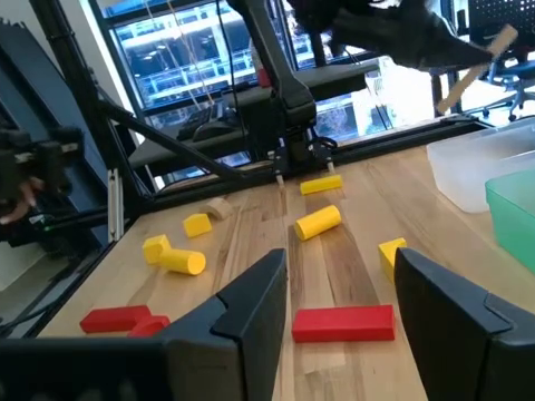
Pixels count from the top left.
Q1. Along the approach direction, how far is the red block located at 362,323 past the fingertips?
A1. 16.0 cm

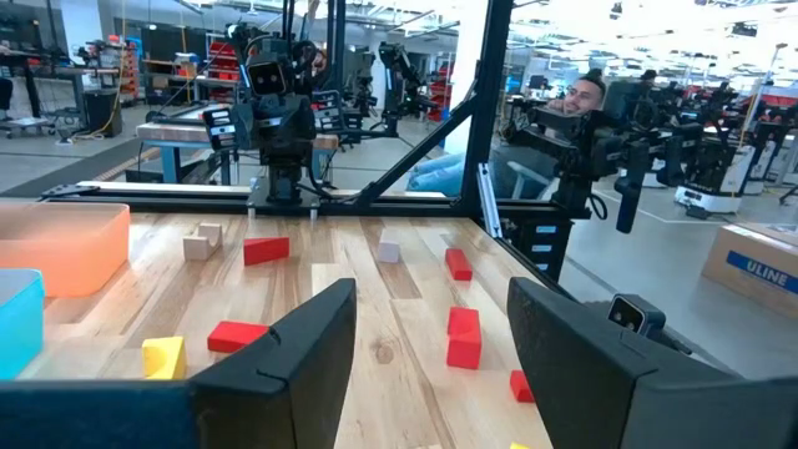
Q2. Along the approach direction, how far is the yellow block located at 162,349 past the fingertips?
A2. 17.2 cm

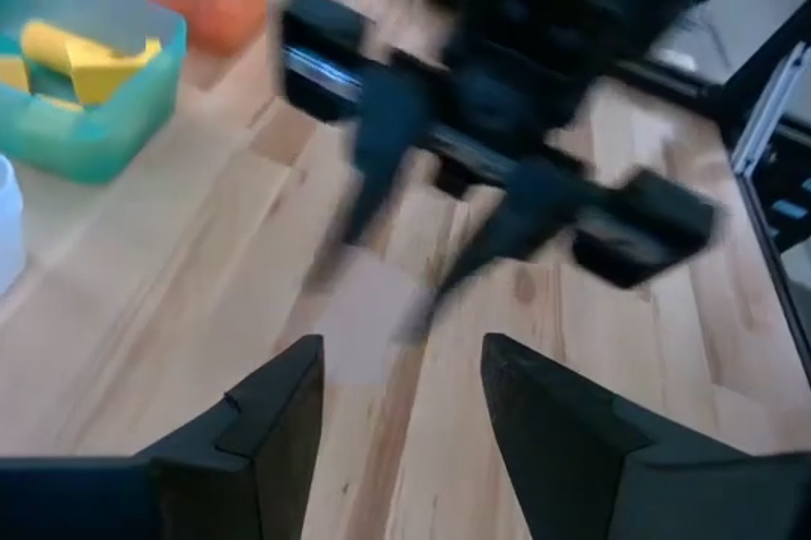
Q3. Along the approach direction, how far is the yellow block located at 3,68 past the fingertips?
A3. 25.3 cm

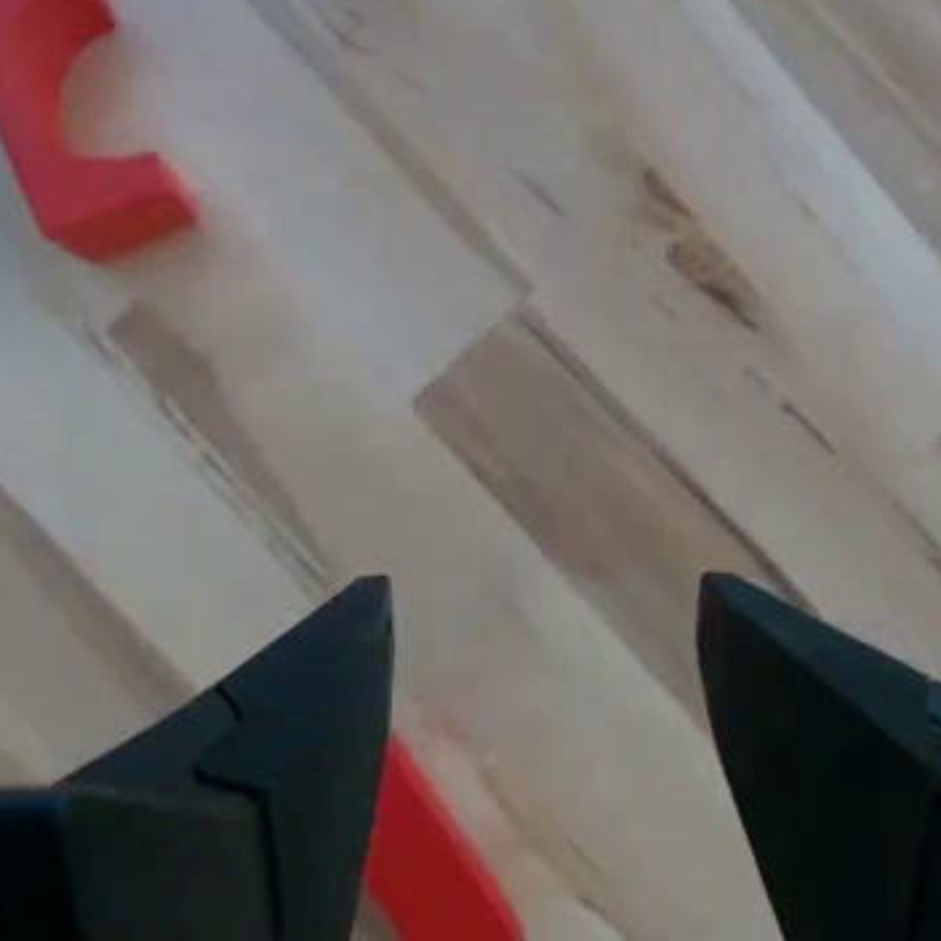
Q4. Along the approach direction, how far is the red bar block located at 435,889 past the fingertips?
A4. 6.7 cm

